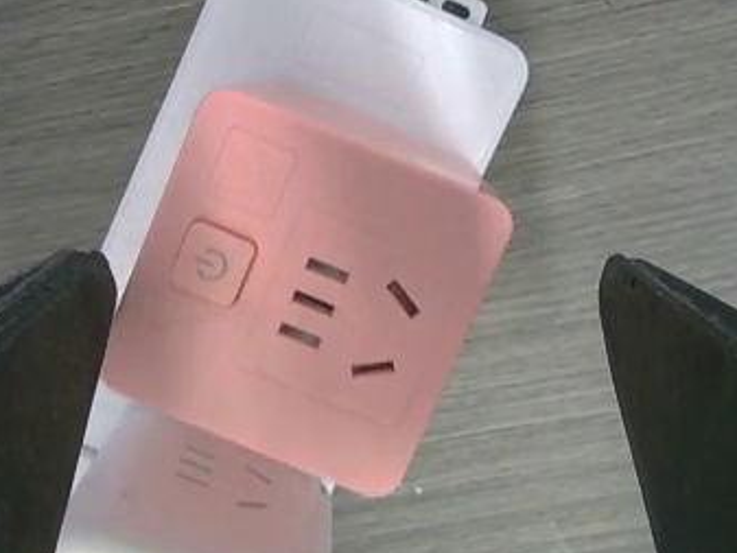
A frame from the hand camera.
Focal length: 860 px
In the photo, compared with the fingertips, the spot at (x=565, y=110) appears higher.
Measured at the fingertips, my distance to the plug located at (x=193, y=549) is 6 cm.
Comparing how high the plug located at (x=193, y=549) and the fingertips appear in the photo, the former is lower.
